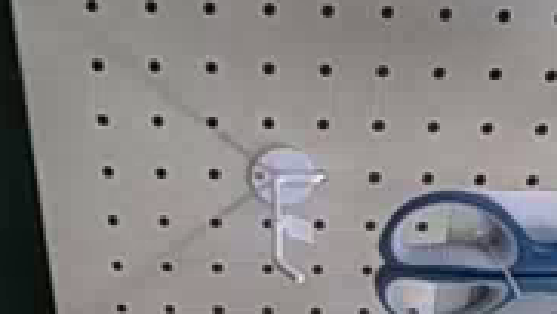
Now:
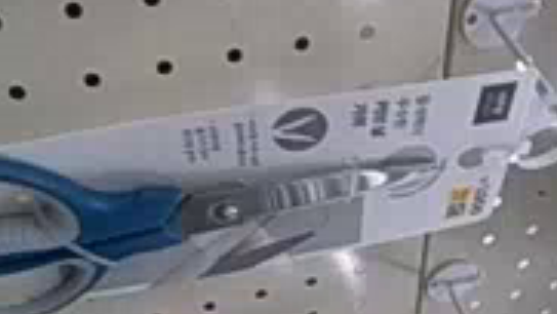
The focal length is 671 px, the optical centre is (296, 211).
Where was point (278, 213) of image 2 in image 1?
out of view
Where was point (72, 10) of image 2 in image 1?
[486, 129]
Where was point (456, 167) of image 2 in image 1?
out of view
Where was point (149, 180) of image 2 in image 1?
out of view
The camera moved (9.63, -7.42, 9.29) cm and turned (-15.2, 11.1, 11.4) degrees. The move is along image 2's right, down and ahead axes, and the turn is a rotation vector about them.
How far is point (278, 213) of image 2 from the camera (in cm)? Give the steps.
Same point in image 1: out of view, so can't triangulate
Estimated depth ~ 22.4 cm
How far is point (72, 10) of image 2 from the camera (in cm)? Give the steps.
Same point in image 1: (486, 129)
Lens distortion: small
Corrected for the turn = (486, 129) rotated by (15.2, -11.1, -11.4) degrees = (322, -81)
Shift in x = 322 - 72 = 250 px
Pixels from centre = 322 - 296 = 26 px
Depth = (focal length * move right - pixels from centre * move ahead) / shift = (671 * 9.63 - 26 * 9.29) / 250 = (6461.73 - 241.54) / 250 = 6220.19 / 250 = 24.9 cm
